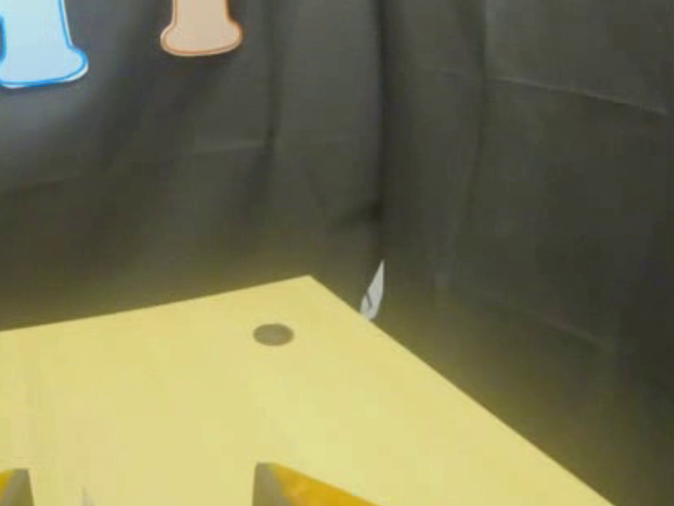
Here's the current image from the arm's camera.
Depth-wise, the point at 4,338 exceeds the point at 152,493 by 0.180 meters.
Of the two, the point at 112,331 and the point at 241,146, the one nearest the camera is the point at 112,331.
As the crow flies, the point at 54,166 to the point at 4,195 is 0.103 meters.
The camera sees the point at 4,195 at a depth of 0.716 meters.
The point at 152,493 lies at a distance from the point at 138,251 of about 0.565 meters.
